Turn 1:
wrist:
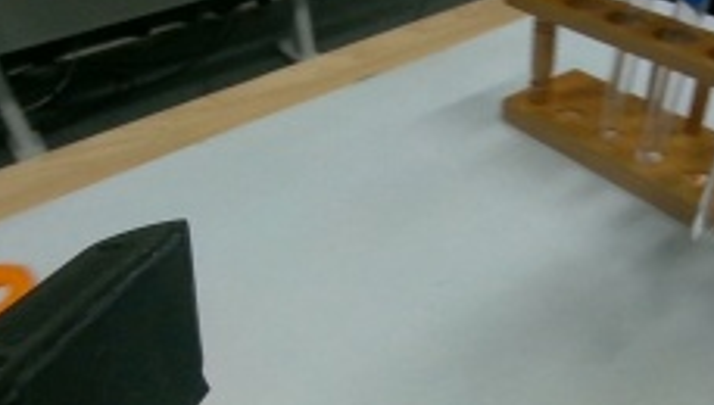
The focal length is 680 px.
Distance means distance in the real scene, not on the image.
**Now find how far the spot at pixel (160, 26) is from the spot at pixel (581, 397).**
~2183 millimeters

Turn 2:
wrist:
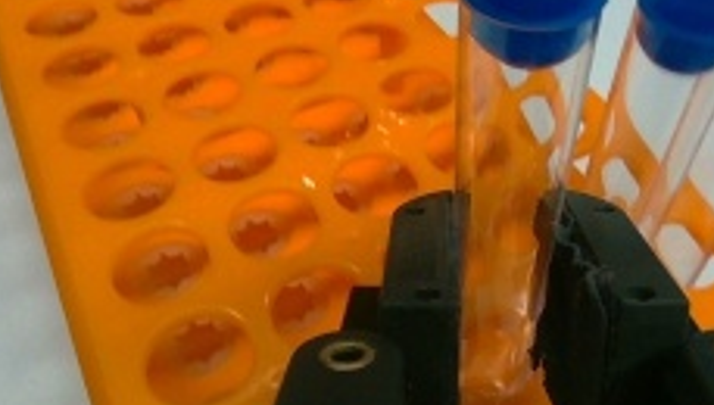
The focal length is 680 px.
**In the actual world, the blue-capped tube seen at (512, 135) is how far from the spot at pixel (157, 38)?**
~142 millimeters

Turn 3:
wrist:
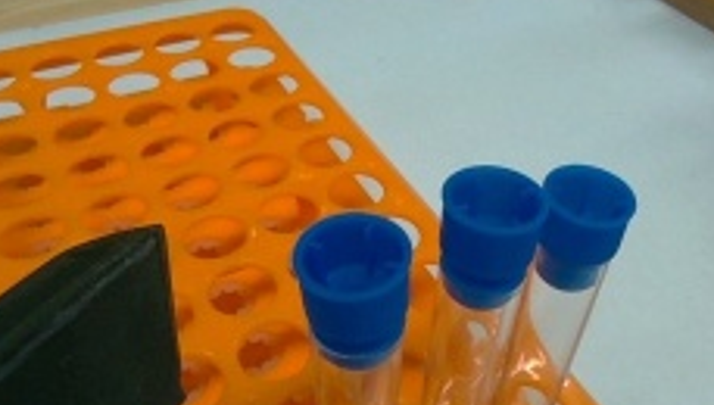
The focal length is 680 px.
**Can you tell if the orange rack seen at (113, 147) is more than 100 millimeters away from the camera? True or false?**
True

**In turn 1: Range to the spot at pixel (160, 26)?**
~2230 millimeters

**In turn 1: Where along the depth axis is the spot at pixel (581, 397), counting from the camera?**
~257 millimeters

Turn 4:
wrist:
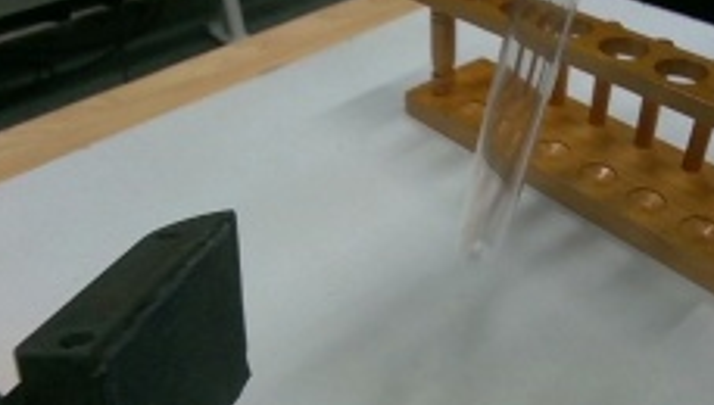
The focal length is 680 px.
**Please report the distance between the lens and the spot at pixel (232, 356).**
~94 millimeters

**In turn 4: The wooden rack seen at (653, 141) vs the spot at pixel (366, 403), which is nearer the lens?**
The spot at pixel (366, 403)

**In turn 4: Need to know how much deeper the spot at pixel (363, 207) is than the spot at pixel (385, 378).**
~88 millimeters

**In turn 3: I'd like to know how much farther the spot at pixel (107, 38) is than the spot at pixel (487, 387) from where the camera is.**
~158 millimeters

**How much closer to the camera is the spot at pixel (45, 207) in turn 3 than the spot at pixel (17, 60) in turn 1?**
1839 millimeters

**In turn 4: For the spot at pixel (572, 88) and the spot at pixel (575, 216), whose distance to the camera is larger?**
The spot at pixel (572, 88)

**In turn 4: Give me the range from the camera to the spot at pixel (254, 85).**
~472 millimeters

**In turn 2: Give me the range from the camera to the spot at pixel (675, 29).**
~76 millimeters

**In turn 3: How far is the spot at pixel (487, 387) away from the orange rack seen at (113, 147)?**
~158 millimeters

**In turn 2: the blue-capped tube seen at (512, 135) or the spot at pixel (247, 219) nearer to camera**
The blue-capped tube seen at (512, 135)

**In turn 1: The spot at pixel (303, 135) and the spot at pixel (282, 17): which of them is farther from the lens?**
The spot at pixel (282, 17)

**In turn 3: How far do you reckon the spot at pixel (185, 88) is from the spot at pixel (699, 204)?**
~219 millimeters

